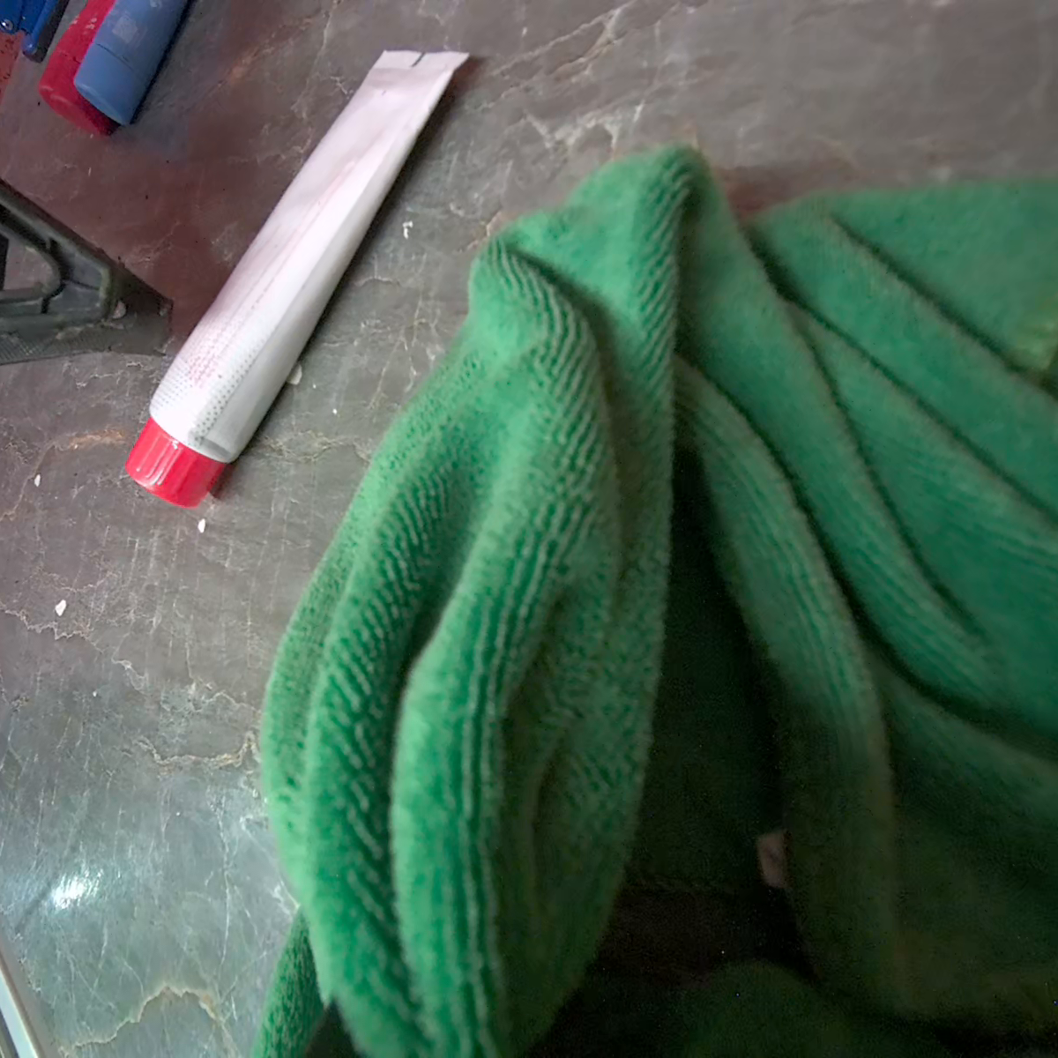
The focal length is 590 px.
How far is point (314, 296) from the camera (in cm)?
19.8
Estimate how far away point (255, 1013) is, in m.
0.162
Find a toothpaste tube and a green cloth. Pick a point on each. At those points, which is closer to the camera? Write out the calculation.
Toothpaste tube: at (233, 365), depth ≈ 19.8 cm
Green cloth: at (808, 538), depth ≈ 8.9 cm
Depths: 8.9 < 19.8
Answer: green cloth
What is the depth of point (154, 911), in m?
0.193
